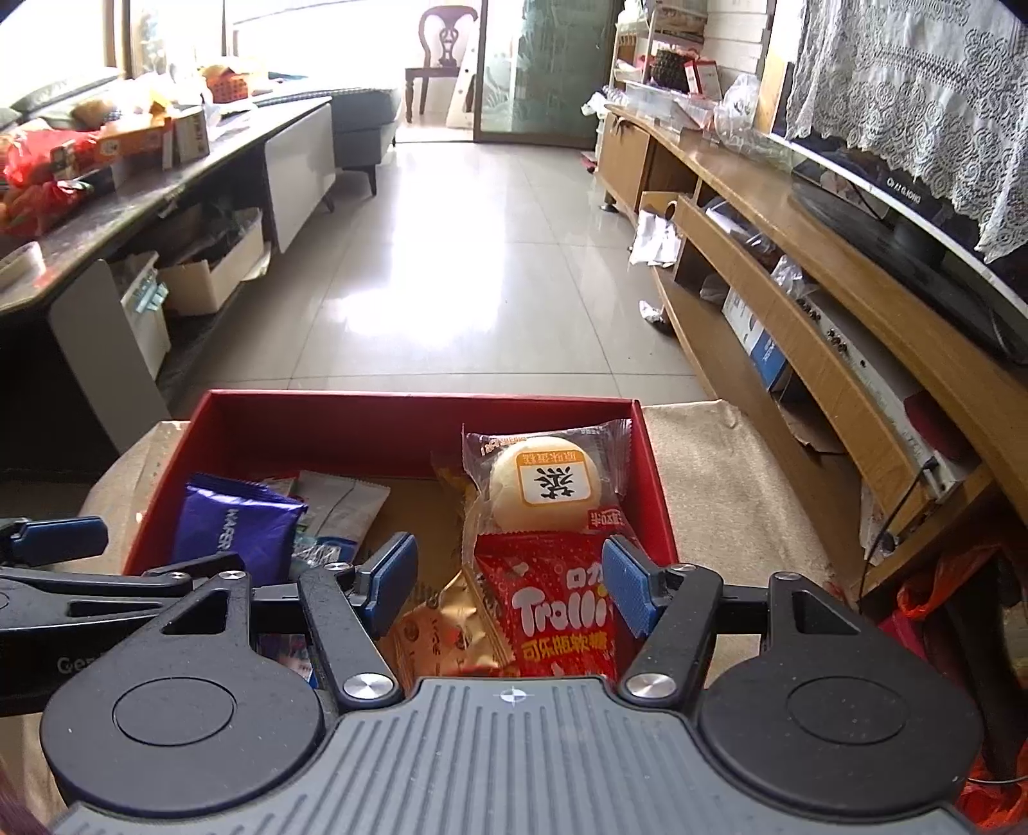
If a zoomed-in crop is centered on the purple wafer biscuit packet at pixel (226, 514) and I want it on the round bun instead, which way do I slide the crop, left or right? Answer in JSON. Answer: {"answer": "right"}
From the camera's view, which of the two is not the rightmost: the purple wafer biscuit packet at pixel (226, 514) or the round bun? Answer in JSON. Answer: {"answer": "the purple wafer biscuit packet"}
